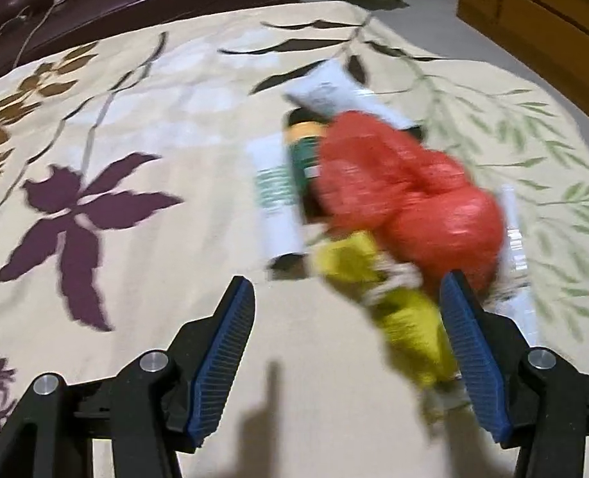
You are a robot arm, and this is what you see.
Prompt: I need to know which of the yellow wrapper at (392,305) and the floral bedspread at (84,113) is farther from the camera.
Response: the floral bedspread

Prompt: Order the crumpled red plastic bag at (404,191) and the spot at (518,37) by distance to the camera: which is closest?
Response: the crumpled red plastic bag at (404,191)

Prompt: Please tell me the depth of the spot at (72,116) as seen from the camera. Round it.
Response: 28 centimetres

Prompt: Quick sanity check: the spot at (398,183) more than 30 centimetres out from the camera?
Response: no

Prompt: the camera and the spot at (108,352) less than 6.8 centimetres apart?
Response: no

